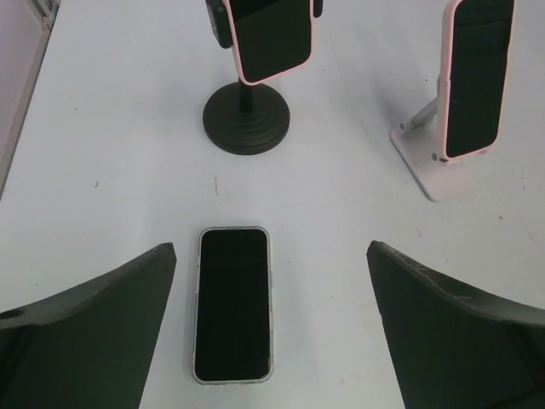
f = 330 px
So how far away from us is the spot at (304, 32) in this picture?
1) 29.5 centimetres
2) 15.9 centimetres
1)
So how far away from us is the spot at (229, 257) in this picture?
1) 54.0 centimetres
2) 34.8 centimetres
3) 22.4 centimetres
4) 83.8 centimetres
2)
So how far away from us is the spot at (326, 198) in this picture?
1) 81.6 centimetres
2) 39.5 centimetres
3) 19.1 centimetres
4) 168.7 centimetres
2)
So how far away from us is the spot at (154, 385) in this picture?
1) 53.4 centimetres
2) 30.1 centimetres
2)
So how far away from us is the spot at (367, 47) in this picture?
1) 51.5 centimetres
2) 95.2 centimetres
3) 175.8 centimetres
1)
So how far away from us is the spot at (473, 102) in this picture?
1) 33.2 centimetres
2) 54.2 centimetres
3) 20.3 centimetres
1)
